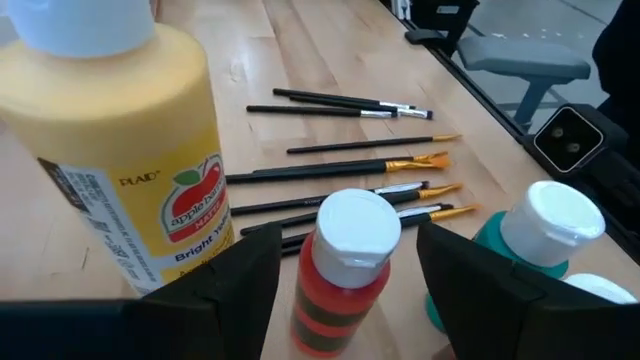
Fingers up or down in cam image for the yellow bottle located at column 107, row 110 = up
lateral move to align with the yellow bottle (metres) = 0.056 left
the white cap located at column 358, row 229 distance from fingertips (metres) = 0.011
